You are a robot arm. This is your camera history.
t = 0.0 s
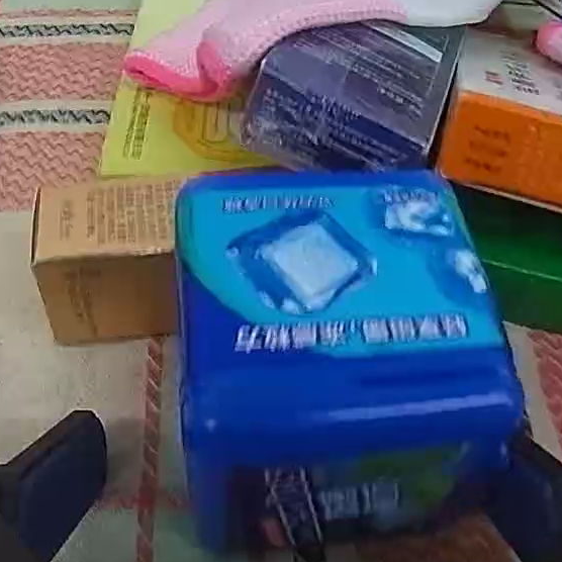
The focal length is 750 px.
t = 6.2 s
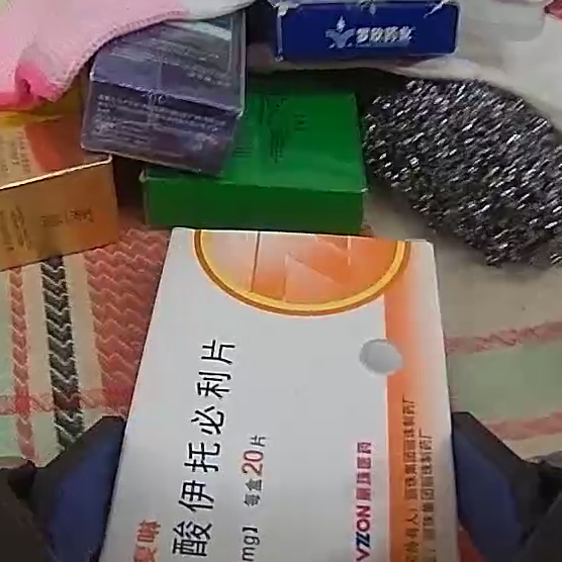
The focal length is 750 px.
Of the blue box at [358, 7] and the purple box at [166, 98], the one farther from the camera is the blue box.
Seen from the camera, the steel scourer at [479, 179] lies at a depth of 20.6 cm.
